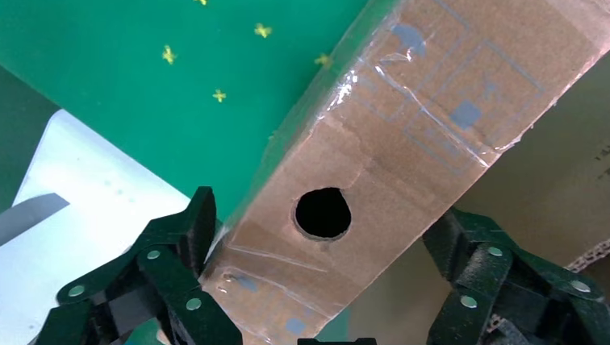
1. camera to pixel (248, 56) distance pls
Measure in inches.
13.5 in
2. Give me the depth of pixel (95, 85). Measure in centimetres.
37.8 cm
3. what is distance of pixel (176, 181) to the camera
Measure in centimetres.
41.5 cm
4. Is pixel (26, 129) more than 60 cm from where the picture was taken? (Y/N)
N
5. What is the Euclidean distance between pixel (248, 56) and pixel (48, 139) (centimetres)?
28.3 cm
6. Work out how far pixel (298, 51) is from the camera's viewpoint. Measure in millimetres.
336 mm
